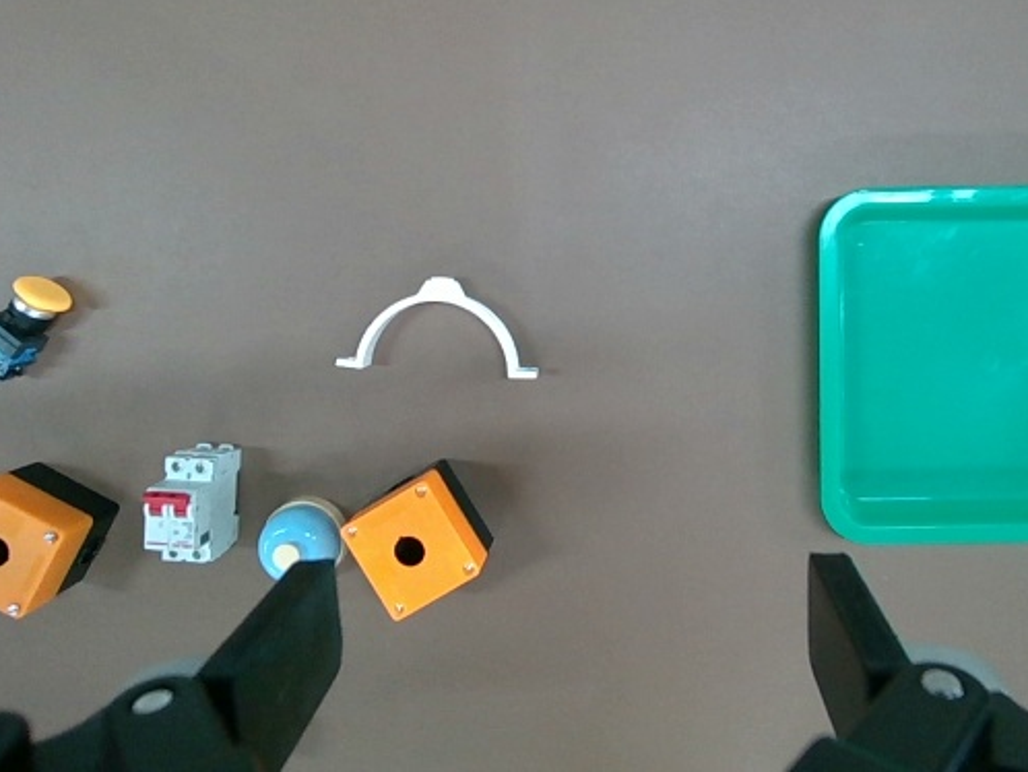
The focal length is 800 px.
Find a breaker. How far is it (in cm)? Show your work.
Location: (193, 508)
Opposite edges: (189, 562), (192, 449)
Apparent size = √((192 - 189)² + (562 - 449)²) = 113 px
Real size ≈ 8.0 cm
Depth = focal length × real size / apparent size = 800 × 8.0 / 113 = 56.6 cm
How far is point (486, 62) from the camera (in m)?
0.609
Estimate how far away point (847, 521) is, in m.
0.592
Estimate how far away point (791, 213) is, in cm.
61.2
